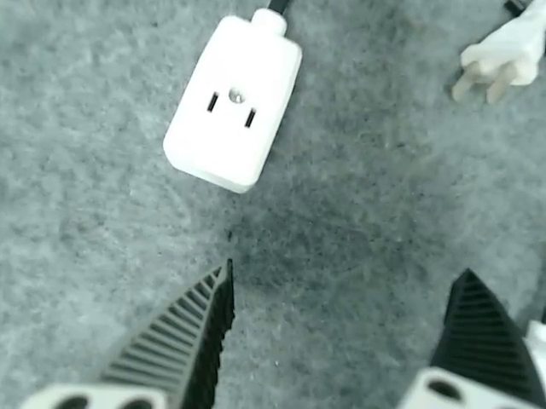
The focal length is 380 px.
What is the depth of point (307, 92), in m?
0.137
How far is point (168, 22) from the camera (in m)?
0.132
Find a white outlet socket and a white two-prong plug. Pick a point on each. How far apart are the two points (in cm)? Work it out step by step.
White outlet socket: pixel (231, 102), depth ≈ 11.3 cm
White two-prong plug: pixel (499, 60), depth ≈ 13.2 cm
Gap across the image ≈ 9.2 cm
Depth gap = 13.2 - 11.3 = 1.9 cm
Total distance = sqrt(gap across the image^2 + depth gap^2) = sqrt(9.2^2 + 1.9^2) = 9.4 cm
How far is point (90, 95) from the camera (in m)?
0.129
